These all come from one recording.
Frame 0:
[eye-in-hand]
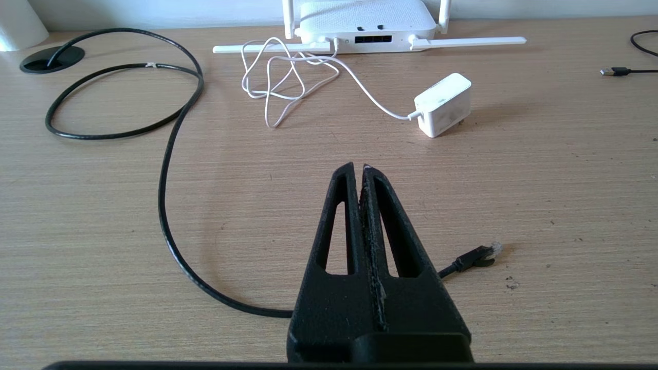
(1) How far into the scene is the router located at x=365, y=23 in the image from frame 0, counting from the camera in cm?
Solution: 52.4 centimeters.
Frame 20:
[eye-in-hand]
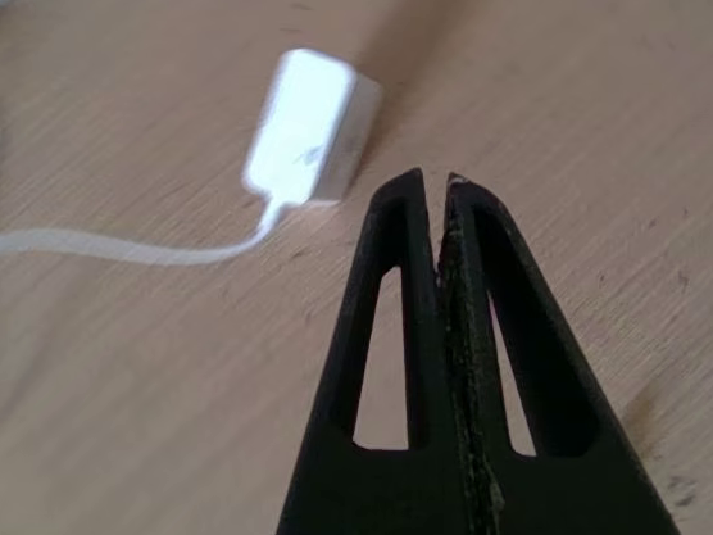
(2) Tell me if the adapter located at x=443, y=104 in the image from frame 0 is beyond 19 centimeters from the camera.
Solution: Yep.
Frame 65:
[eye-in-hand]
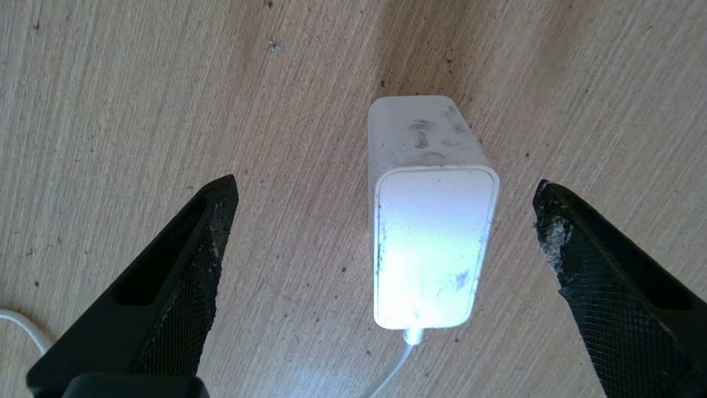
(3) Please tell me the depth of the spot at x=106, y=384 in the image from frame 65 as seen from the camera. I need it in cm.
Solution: 5.4 centimeters.
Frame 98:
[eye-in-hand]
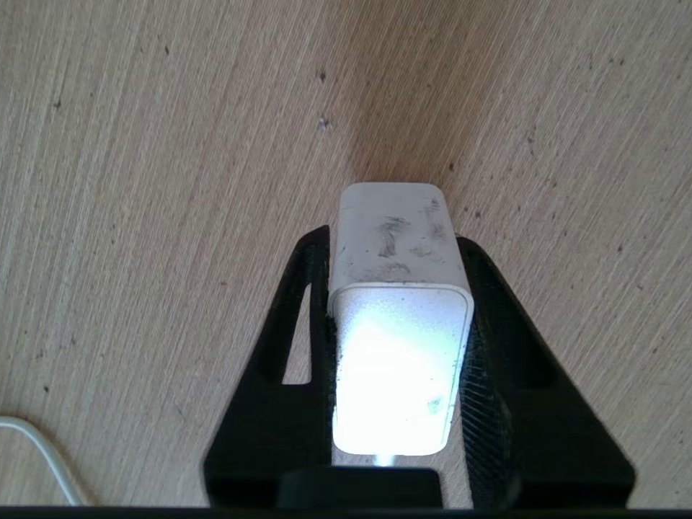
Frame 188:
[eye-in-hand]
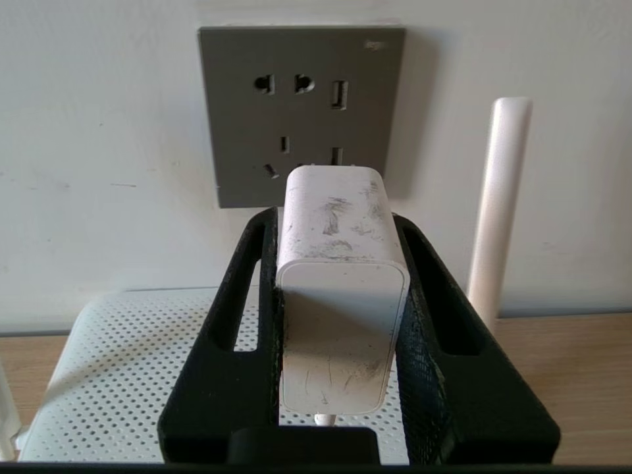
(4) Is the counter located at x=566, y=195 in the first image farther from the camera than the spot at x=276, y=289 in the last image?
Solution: Yep.
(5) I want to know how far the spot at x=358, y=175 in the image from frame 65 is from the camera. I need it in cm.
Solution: 14.5 centimeters.
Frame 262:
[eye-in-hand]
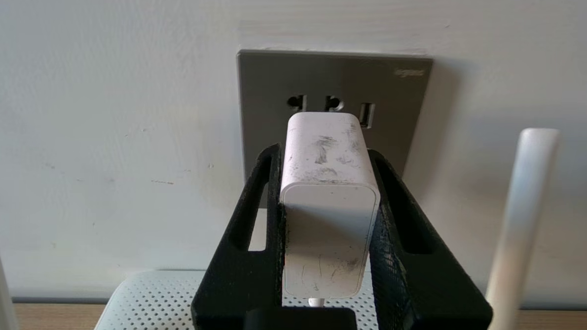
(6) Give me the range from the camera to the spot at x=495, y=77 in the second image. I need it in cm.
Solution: 37.9 centimeters.
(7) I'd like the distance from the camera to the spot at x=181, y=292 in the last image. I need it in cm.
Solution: 21.0 centimeters.
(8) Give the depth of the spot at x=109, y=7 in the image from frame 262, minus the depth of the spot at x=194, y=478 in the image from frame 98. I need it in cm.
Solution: -3.0 centimeters.
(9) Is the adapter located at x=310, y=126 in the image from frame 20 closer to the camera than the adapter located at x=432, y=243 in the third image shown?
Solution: Nope.
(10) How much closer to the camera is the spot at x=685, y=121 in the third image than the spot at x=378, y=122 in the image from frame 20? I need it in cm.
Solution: 24.1 centimeters.
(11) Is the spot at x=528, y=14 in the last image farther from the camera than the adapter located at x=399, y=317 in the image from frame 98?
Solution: Yep.
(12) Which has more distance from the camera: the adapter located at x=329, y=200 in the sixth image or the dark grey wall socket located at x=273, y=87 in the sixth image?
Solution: The dark grey wall socket.
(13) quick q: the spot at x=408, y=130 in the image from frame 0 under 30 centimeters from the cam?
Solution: Nope.
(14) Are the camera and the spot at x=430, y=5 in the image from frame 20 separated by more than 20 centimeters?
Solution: Yep.
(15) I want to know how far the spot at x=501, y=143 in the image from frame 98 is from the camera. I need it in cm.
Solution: 13.4 centimeters.
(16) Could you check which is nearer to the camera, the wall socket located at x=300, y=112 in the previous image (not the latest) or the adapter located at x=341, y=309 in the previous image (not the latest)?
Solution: The adapter.
